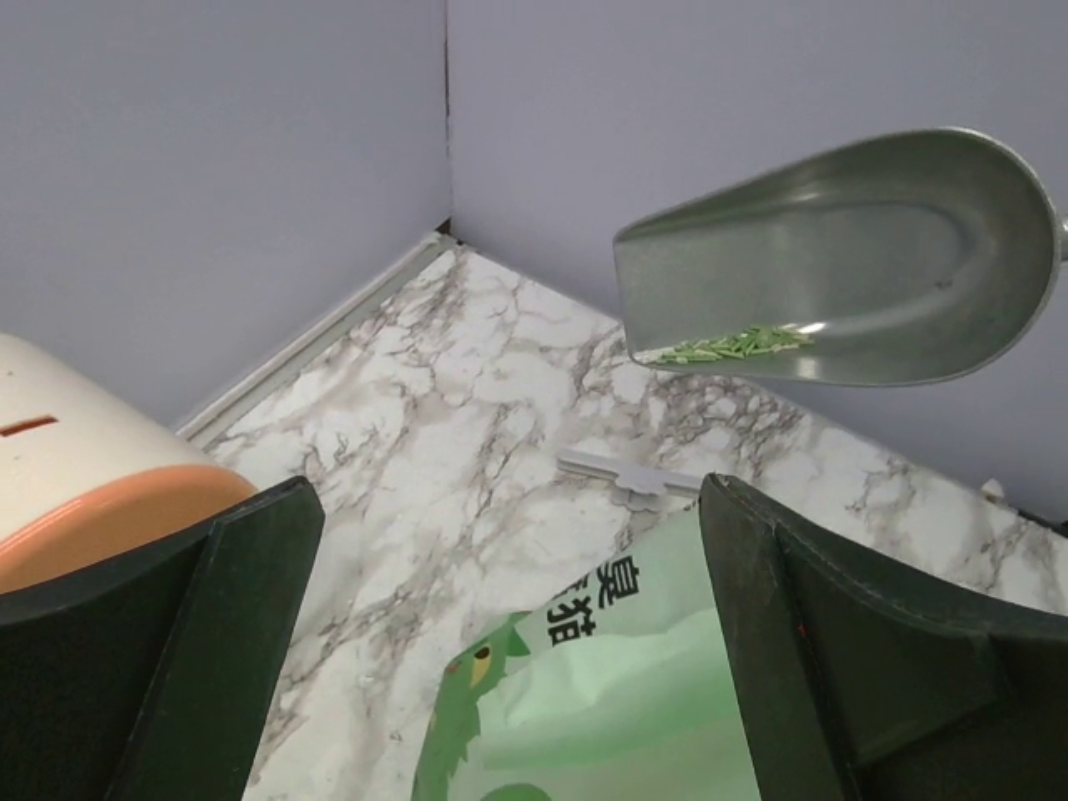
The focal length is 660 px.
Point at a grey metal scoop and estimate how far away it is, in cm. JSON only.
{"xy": [906, 249], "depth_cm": 21.7}
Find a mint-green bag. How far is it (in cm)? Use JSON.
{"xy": [598, 696], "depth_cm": 26.5}
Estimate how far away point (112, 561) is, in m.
0.094
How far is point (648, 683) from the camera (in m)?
0.263
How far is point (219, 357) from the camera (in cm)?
59.5
